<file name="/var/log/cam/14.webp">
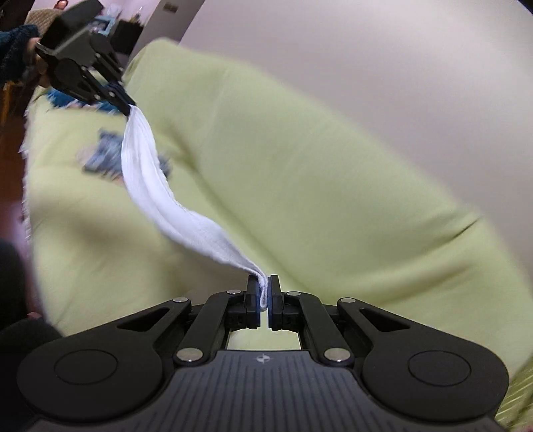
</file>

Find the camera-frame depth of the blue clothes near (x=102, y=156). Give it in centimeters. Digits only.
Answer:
65.0
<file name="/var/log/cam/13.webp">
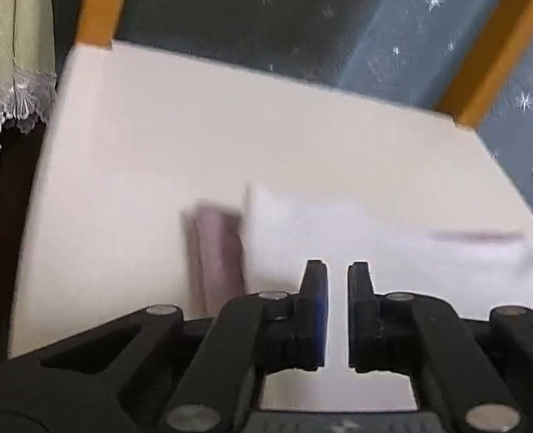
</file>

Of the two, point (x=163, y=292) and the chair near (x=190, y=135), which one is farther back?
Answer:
chair near (x=190, y=135)
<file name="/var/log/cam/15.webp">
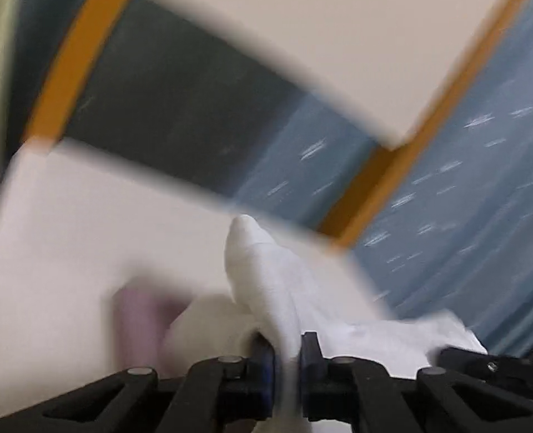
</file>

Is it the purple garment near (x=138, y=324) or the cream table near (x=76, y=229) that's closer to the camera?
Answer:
purple garment
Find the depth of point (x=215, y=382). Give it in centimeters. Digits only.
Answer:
8.6
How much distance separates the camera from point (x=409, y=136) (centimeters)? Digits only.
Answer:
44.8
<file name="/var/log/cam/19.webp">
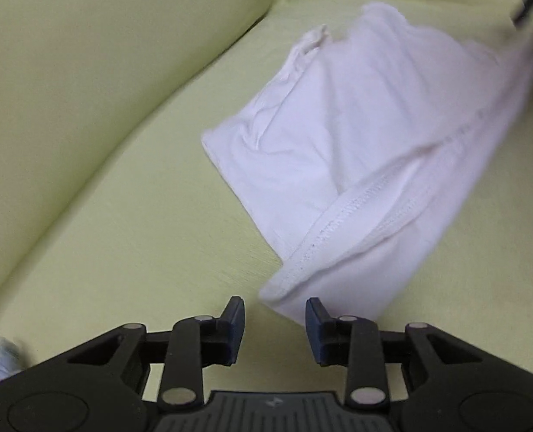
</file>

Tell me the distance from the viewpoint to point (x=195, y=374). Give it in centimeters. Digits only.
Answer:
6.9
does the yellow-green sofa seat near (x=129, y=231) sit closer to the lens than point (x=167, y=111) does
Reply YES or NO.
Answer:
YES.
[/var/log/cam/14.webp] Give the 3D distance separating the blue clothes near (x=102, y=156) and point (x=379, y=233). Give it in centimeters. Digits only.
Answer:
83.6
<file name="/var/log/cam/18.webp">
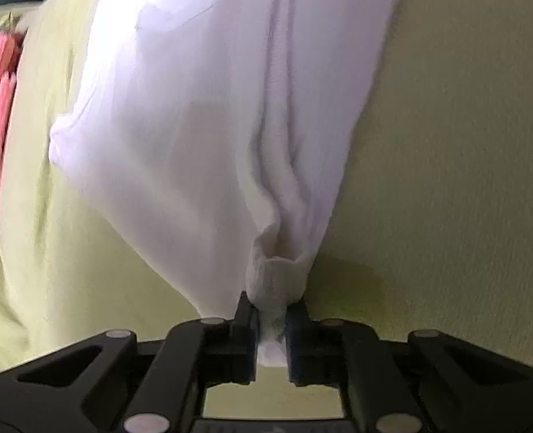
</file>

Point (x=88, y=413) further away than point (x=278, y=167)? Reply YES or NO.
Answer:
NO.
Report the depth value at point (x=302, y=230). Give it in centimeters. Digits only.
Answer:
15.1
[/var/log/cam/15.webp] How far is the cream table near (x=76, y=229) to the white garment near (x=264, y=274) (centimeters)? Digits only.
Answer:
17.6
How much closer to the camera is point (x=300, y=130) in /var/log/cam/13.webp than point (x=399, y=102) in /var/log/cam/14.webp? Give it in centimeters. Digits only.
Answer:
32.0
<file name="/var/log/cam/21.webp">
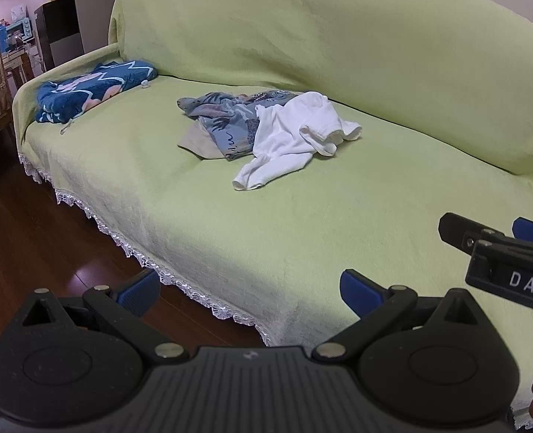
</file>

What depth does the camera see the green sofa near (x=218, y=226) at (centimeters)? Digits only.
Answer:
43.3
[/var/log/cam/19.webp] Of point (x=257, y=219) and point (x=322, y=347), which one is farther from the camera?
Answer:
point (x=257, y=219)
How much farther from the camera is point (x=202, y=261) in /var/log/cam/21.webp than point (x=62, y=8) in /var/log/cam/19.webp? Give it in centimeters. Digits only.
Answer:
17.9
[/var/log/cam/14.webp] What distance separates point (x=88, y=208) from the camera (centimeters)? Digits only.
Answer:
50.2
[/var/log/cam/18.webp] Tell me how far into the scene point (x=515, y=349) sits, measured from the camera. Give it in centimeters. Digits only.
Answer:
9.4
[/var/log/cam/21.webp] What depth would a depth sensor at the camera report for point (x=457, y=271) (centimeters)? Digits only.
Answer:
35.7
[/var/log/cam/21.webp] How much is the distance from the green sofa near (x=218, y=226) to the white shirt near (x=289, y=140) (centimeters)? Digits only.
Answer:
22.2
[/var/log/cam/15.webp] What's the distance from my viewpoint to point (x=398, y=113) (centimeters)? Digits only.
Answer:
43.0
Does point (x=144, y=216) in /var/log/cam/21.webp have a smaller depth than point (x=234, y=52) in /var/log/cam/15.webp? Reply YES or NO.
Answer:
YES.
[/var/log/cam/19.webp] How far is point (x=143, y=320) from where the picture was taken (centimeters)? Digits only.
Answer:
26.4
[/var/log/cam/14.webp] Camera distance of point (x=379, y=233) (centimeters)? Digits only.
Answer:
54.8
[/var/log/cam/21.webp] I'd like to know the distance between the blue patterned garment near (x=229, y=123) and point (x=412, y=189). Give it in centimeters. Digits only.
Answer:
41.3
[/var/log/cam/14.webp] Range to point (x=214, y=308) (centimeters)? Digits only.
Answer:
8.5
